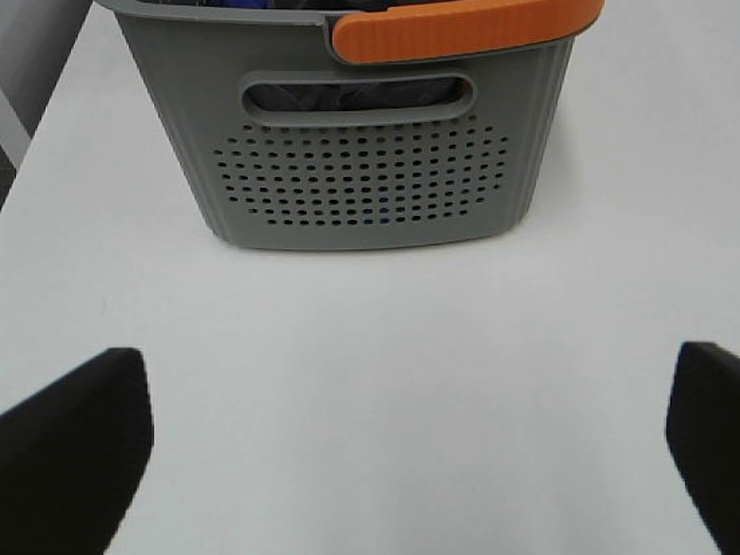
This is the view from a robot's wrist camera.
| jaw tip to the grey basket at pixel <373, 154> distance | 10.2 in |
